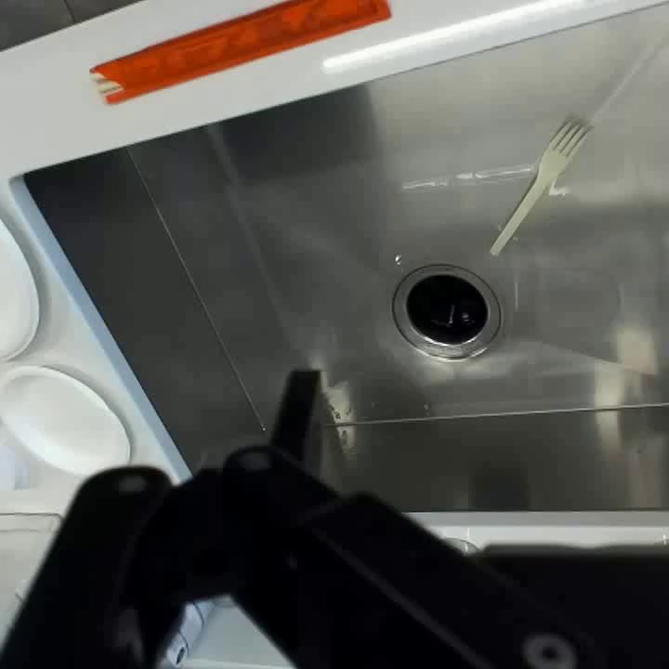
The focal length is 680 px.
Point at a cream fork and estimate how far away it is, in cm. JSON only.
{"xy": [538, 186], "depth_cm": 63.3}
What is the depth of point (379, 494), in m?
0.78
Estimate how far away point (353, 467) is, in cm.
83.7
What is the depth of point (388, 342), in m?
0.80
